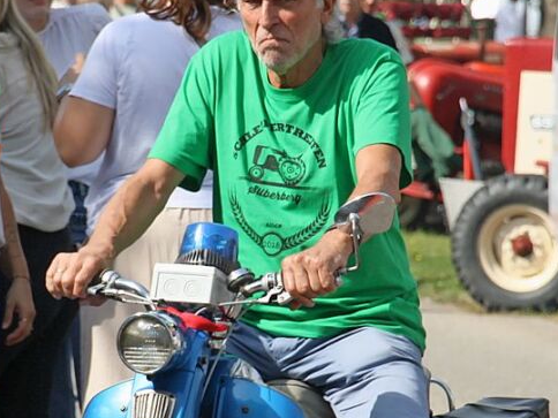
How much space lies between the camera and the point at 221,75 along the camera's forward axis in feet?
32.5

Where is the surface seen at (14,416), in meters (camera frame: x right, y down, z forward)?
(-0.81, 0.64, 13.26)

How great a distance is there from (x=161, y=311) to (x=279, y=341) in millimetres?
975

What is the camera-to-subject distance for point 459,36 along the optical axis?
2768 inches

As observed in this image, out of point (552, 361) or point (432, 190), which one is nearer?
point (552, 361)

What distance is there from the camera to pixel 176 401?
8.84 meters

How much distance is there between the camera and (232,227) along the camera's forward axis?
31.9ft

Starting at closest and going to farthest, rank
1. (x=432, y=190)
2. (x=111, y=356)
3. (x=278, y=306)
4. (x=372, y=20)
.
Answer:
(x=278, y=306) → (x=111, y=356) → (x=372, y=20) → (x=432, y=190)

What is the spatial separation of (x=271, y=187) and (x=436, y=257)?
26.1 m

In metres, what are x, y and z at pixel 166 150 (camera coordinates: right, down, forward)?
(-0.26, -0.13, 9.88)

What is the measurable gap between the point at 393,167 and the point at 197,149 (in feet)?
2.15

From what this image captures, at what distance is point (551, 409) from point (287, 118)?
1167 centimetres

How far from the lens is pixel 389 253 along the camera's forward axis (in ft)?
32.2

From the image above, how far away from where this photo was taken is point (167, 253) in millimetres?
11835

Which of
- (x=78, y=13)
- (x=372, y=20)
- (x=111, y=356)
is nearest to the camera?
(x=111, y=356)

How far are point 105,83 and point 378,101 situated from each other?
241cm

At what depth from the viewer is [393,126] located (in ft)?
31.3

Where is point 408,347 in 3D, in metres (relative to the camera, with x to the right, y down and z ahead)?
(0.29, 0.31, 9.73)

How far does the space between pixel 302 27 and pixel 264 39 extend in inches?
3.6

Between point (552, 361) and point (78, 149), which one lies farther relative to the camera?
point (552, 361)

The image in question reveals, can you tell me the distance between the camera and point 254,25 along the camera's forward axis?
963cm

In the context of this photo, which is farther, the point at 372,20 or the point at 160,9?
the point at 372,20

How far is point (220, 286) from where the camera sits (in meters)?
8.87
